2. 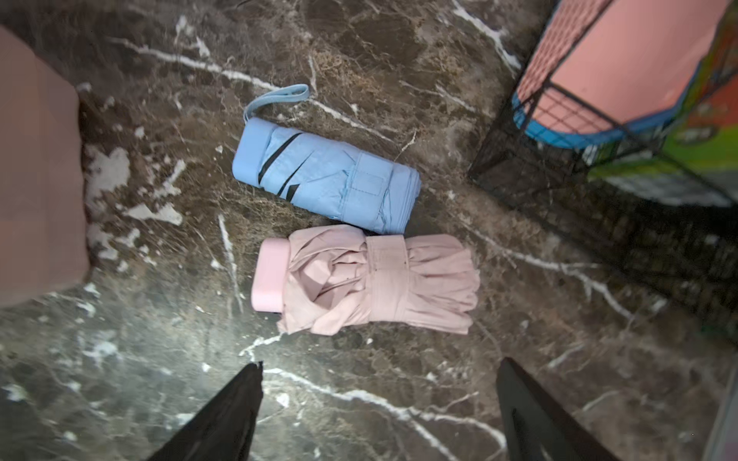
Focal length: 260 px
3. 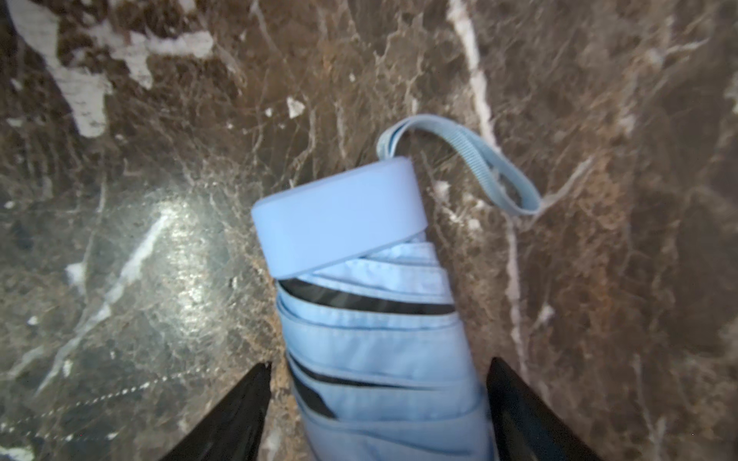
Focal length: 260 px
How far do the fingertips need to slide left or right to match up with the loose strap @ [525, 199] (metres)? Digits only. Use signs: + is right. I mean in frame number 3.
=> 0.061
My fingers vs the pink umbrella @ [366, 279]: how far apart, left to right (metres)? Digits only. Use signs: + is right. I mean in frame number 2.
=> -0.005
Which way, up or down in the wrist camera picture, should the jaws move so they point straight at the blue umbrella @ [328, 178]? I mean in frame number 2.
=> up
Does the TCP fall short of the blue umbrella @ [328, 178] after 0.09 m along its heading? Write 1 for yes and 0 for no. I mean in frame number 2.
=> 1
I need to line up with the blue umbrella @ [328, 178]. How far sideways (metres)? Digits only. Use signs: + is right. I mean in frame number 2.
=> -0.037
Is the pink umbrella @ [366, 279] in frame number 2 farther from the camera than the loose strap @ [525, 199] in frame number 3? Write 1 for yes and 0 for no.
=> 1
